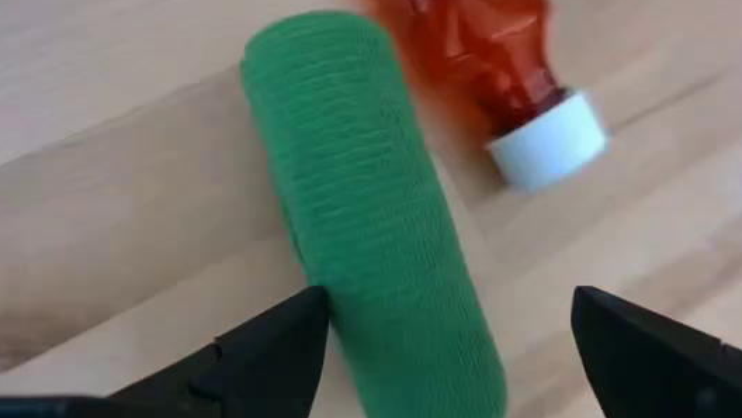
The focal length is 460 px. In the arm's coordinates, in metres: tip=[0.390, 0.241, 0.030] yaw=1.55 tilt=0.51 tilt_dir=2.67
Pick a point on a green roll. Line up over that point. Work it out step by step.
Green roll: pixel (373, 238)
Going straight down, the gripper lands at: (448, 304)
Offset right in the picture ≈ -0.019 m
Offset up in the picture ≈ 0.016 m
Picture right, in the arm's axes = (cos(yaw), sin(yaw)) = (cos(1.55), sin(1.55)) = (0.021, 1.000)
Picture up, in the arm's axes = (-sin(yaw), cos(yaw)) = (-1.000, 0.021)
Move = offset right · picture right + offset up · picture up = -0.019 · (0.021, 1.000) + 0.016 · (-1.000, 0.021) = (-0.016, -0.019) m
New position = tip + move = (0.390, 0.241) + (-0.016, -0.019) = (0.374, 0.222) m
Length of the move = √((-0.016)² + (-0.019)²) = 0.025 m
Lined up to begin with (within 0.02 m)? 0.025 ≥ 0.02, so no
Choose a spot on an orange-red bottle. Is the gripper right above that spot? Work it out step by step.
Orange-red bottle: pixel (493, 48)
Going straight down, the gripper lands at: (448, 304)
Offset right in the picture ≈ 0.013 m
Offset up in the picture ≈ 0.065 m
Picture right, in the arm's axes = (cos(yaw), sin(yaw)) = (cos(1.55), sin(1.55)) = (0.021, 1.000)
Picture up, in the arm's axes = (-sin(yaw), cos(yaw)) = (-1.000, 0.021)
Move = offset right · picture right + offset up · picture up = 0.013 · (0.021, 1.000) + 0.065 · (-1.000, 0.021) = (-0.065, 0.014) m
New position = tip + move = (0.390, 0.241) + (-0.065, 0.014) = (0.325, 0.255) m
Length of the move = √((-0.065)² + 0.014²) = 0.066 m
Lined up (within 0.02 m)? 0.066 ≥ 0.02, so no
